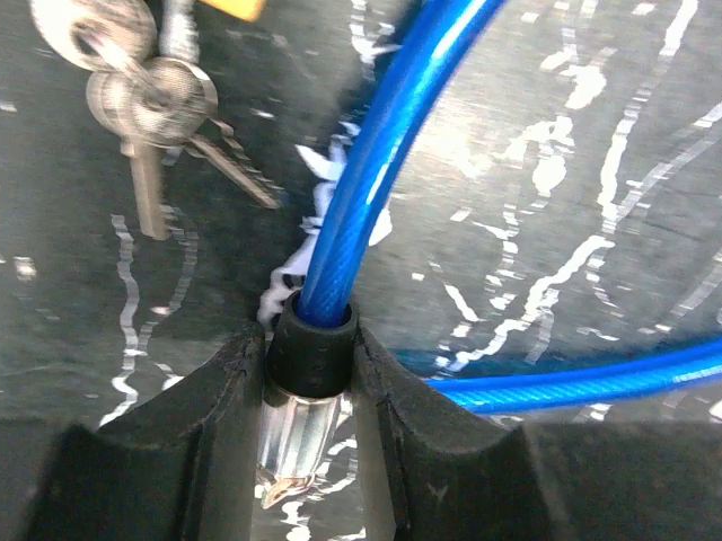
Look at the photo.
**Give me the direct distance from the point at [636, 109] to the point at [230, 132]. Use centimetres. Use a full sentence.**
Going straight from the point at [636, 109] to the point at [230, 132] covers 9.6 cm.

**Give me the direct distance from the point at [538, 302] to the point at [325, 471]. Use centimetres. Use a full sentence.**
Going straight from the point at [538, 302] to the point at [325, 471] covers 10.7 cm.

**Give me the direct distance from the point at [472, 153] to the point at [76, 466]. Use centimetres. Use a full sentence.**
Going straight from the point at [472, 153] to the point at [76, 466] covers 11.0 cm.

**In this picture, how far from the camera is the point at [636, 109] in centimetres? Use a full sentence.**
From where the picture was taken, the point at [636, 109] is about 12.2 cm away.

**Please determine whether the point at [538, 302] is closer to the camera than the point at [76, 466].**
no

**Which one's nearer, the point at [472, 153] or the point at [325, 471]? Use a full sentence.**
Checking the point at [472, 153] against the point at [325, 471], the one with less depth is the point at [472, 153].

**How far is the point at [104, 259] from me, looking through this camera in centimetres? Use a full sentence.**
The point at [104, 259] is at a depth of 12.4 cm.

